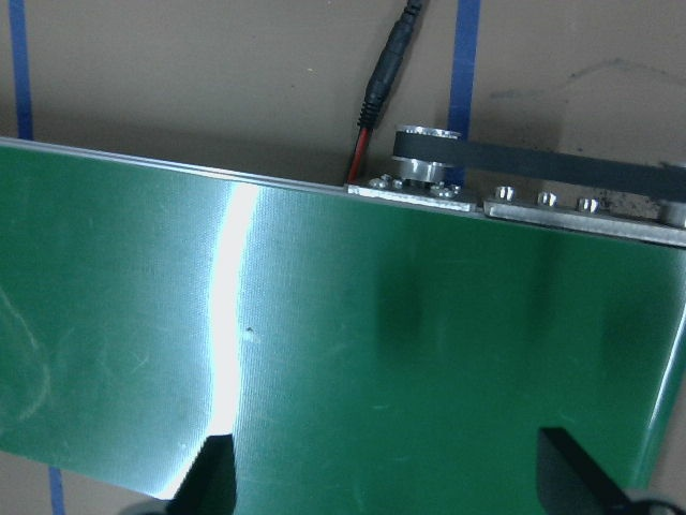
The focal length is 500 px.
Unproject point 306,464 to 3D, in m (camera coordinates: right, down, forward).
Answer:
(-0.018, 0.088, 0.208)

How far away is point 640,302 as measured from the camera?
0.548 ft

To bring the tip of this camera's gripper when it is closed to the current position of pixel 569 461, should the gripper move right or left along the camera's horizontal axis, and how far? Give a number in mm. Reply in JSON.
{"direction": "right", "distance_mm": 44}

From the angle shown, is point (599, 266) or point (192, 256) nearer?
point (599, 266)

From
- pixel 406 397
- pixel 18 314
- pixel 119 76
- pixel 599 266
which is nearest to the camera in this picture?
pixel 599 266

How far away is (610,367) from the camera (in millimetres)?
174

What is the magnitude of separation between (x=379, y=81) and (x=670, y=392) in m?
0.17

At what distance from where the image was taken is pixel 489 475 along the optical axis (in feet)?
0.63

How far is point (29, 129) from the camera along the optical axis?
0.28 m

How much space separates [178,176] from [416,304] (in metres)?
0.10

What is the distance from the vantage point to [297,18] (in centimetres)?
24.1

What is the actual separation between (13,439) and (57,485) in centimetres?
12.2

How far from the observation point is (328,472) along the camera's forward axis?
20.6cm

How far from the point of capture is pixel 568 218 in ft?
0.55

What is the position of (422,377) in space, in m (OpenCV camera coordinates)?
(0.028, 0.047, 0.189)

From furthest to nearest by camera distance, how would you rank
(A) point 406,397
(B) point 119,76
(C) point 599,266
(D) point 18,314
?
1. (B) point 119,76
2. (D) point 18,314
3. (A) point 406,397
4. (C) point 599,266

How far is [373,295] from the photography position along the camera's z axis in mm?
187

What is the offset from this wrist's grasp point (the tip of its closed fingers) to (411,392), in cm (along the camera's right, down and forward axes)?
(1.3, -0.7, 3.2)

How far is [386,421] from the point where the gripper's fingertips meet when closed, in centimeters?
3.7

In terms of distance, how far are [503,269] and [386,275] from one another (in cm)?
4.2

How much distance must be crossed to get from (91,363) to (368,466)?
13.1cm

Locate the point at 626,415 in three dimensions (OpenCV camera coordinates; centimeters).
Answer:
(9.9, 5.8, 17.6)

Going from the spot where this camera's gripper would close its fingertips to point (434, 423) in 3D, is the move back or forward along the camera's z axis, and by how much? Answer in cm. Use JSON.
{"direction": "forward", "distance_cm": 3.2}

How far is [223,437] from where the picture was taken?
14.0cm

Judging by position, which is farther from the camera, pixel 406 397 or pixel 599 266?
pixel 406 397

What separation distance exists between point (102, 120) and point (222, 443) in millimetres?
212

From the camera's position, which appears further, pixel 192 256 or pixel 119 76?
pixel 119 76
